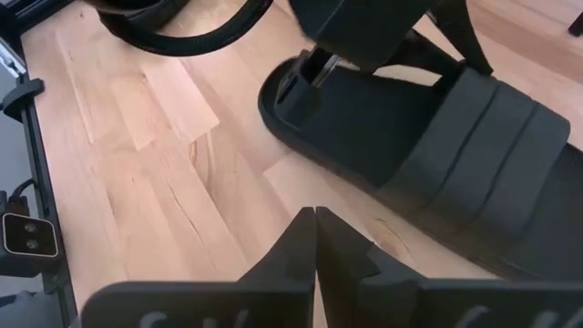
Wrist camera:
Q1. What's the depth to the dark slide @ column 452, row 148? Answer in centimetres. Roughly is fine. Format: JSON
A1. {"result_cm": 18}

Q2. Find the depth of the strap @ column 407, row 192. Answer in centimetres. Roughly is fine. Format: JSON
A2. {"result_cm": 18}

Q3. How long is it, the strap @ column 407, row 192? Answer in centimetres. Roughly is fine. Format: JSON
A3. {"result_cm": 10}

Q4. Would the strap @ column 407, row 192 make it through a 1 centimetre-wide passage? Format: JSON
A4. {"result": false}

